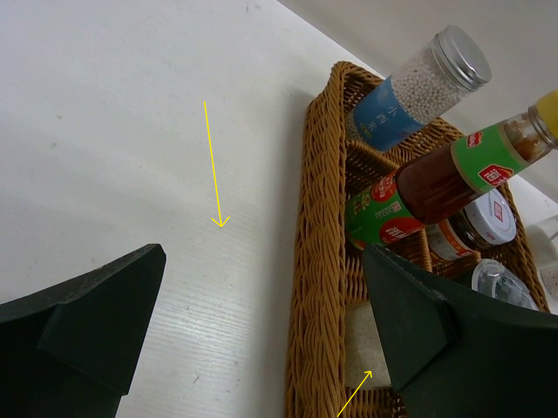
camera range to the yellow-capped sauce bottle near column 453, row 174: 23 cm
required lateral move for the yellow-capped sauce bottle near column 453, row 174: right
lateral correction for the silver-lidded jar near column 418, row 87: right: 13 cm
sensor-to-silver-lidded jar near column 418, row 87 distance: 29 cm
